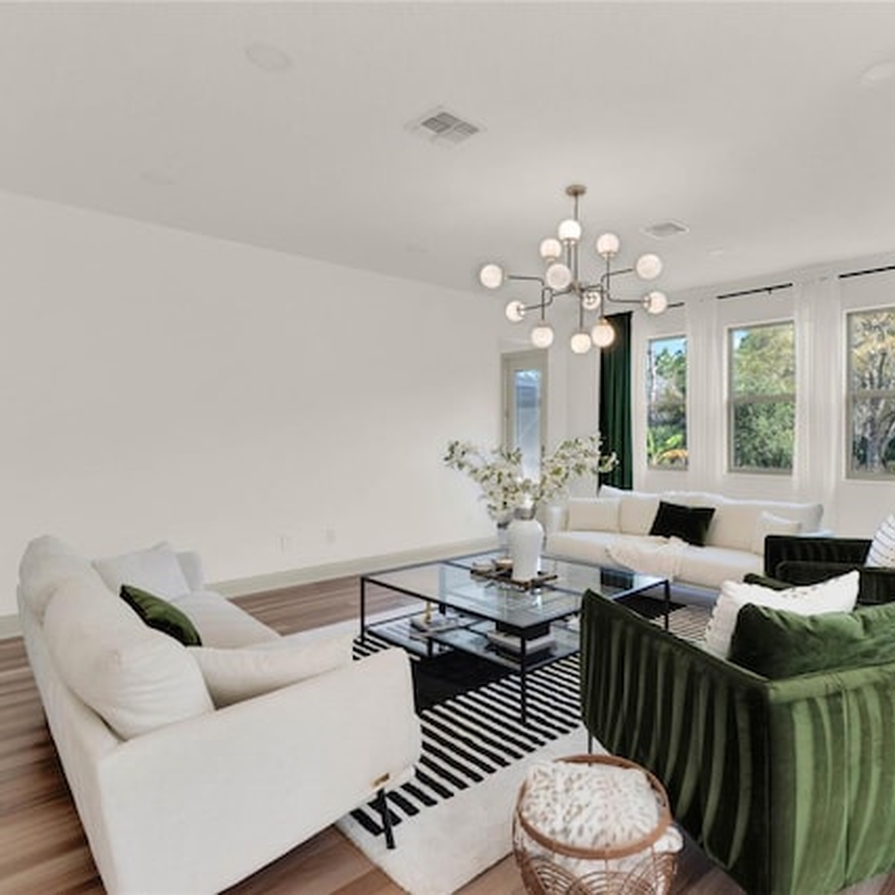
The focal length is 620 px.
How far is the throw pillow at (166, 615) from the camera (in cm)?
212.9
